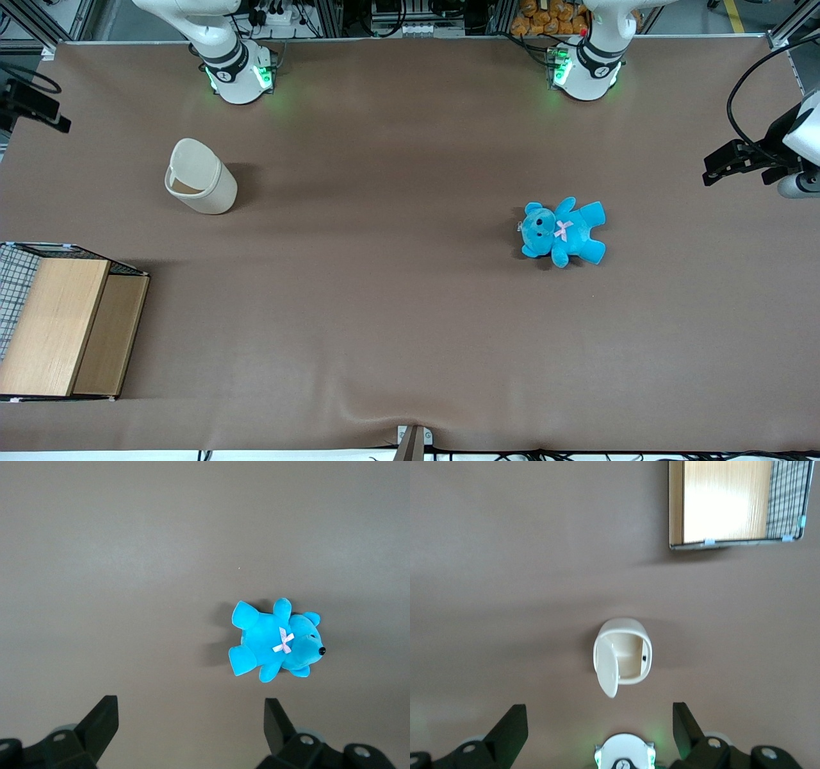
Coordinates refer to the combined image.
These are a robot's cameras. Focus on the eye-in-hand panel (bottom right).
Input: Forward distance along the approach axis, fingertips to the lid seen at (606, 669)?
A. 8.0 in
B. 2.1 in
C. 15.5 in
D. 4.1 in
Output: C
